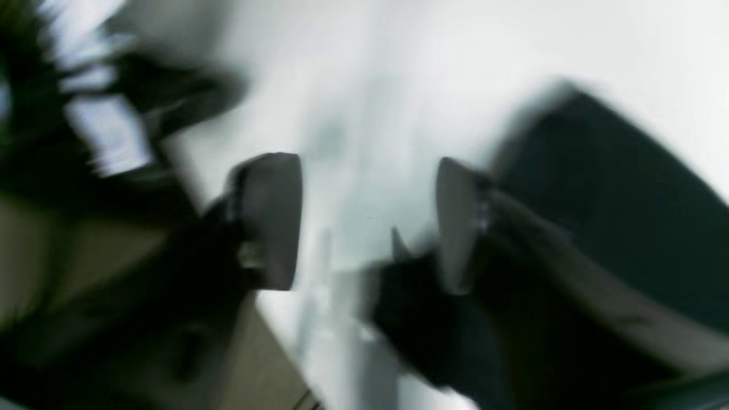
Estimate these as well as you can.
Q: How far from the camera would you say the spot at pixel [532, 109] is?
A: 0.240 m.
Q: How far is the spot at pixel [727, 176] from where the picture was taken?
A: 0.196 m.
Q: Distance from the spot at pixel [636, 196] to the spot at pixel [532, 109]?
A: 0.093 m.
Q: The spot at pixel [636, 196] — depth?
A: 0.212 m.
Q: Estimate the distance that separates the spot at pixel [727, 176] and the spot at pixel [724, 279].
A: 0.066 m.
